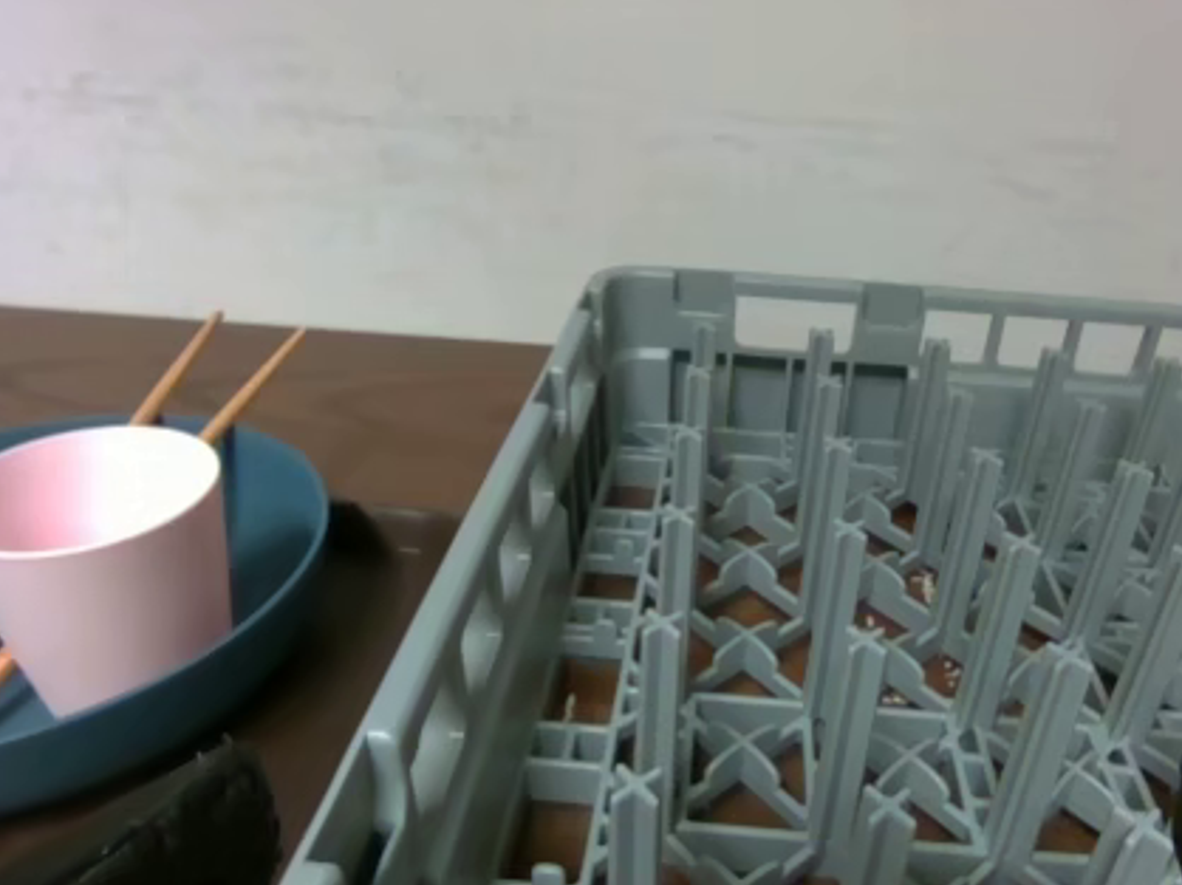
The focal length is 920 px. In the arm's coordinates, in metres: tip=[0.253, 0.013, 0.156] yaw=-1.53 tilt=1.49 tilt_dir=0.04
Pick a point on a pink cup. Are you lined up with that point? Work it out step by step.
Pink cup: pixel (77, 558)
Where the gripper would land if it went straight down: below the image
Offset right in the image ≈ -0.174 m
Offset up in the image ≈ 0.143 m
Image right, in the arm's axes = (cos(yaw), sin(yaw)) = (cos(-1.53), sin(-1.53)) = (0.041, -0.999)
Image up, in the arm's axes = (-sin(yaw), cos(yaw)) = (0.999, 0.041)
Move = offset right × image right + offset up × image up = -0.174 × (0.041, -0.999) + 0.143 × (0.999, 0.041) = (0.136, 0.180) m
Goal = tip + move = (0.253, 0.013) + (0.136, 0.180) = (0.389, 0.193) m
Distance to move = √(0.136² + 0.180²) = 0.226 m
Lined up (within 0.02 m)? 0.226 ≥ 0.02, so no
